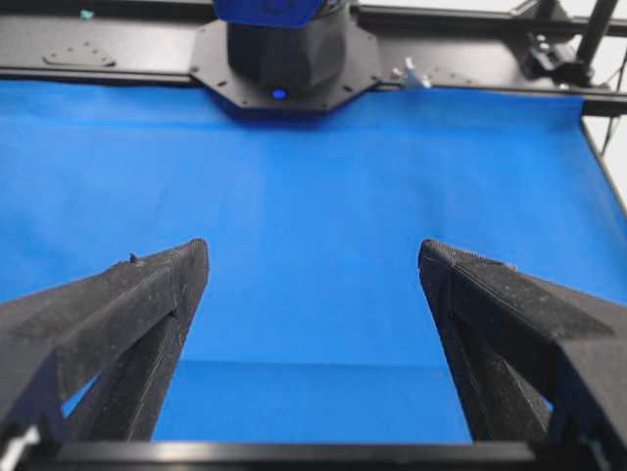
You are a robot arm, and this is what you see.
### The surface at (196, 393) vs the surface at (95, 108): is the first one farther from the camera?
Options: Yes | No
No

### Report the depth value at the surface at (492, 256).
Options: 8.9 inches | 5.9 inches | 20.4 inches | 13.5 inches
20.4 inches

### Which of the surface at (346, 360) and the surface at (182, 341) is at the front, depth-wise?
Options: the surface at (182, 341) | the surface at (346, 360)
the surface at (182, 341)

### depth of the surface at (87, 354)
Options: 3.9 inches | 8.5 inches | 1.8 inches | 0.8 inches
3.9 inches

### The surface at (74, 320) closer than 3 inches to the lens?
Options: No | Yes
No

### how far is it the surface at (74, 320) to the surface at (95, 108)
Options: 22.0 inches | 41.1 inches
22.0 inches

